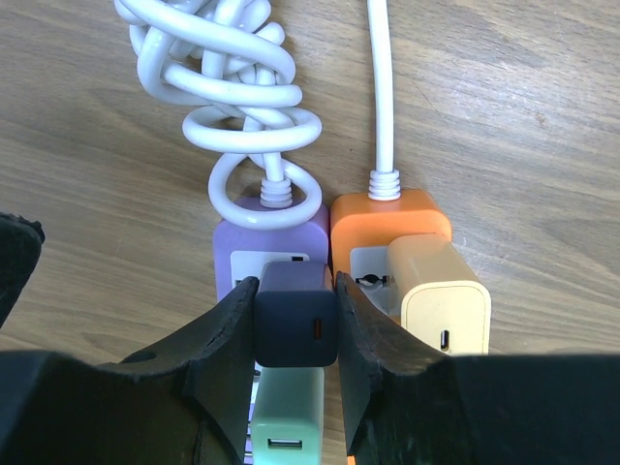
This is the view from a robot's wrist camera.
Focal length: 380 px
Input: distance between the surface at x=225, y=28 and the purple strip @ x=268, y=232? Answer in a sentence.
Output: The direct distance between the surface at x=225, y=28 and the purple strip @ x=268, y=232 works out to 0.074m.
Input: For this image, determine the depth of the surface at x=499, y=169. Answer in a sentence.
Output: The surface at x=499, y=169 has a depth from the camera of 0.170m.
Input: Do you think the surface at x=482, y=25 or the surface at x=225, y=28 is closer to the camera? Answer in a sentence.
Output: The surface at x=482, y=25 and the surface at x=225, y=28 differ in depth, and the closer of them is the surface at x=225, y=28.
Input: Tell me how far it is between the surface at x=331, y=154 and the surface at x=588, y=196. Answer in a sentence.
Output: Between the surface at x=331, y=154 and the surface at x=588, y=196, the distance is 0.118m.
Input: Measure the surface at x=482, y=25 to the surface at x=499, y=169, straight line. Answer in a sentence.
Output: The surface at x=482, y=25 and the surface at x=499, y=169 sit about 0.059m from each other.
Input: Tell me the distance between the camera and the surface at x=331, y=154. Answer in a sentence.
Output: The z-distance from the camera to the surface at x=331, y=154 is 0.173m.
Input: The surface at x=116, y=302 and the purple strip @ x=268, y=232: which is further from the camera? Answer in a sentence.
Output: Of the pair the surface at x=116, y=302 and the purple strip @ x=268, y=232, the one farther out is the surface at x=116, y=302.
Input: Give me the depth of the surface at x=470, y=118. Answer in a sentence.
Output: The camera is separated from the surface at x=470, y=118 by 0.163m.
